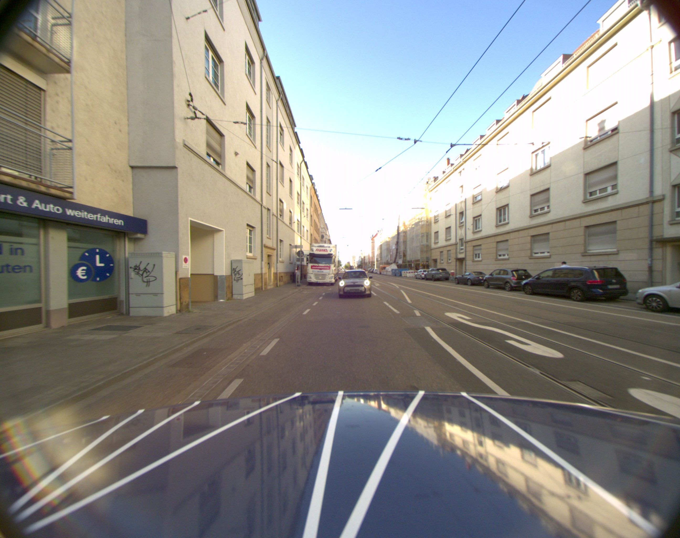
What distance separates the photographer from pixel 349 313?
8702 mm

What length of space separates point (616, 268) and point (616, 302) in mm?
3404

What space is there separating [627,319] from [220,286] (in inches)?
564

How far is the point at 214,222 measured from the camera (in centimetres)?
952

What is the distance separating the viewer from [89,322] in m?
6.25

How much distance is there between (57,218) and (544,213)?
24623 millimetres

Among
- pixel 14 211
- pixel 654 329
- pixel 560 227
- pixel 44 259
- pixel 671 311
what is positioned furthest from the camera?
pixel 560 227

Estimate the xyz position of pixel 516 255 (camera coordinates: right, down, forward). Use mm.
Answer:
(15005, -1377, 20403)

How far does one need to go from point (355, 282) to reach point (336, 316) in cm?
463

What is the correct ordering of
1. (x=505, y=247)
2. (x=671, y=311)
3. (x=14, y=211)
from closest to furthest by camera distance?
(x=14, y=211) < (x=671, y=311) < (x=505, y=247)

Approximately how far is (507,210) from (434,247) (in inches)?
645

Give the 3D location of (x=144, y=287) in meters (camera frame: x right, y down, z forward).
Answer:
(-5.63, 0.45, 6.83)

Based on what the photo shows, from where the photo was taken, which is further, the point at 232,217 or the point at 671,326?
the point at 232,217

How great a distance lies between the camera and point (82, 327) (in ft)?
19.7

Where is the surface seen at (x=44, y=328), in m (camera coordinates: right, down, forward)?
(-6.58, 1.26, 5.29)

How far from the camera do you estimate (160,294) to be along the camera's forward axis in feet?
22.5

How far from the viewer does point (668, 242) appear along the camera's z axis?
10.7 m

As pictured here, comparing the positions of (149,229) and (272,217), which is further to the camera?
(272,217)

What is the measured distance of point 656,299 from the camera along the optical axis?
332 inches

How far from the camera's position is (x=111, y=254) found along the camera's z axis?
694cm

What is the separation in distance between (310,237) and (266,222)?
22194 mm

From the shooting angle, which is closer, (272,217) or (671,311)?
(671,311)

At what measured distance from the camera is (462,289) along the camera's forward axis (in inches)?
674
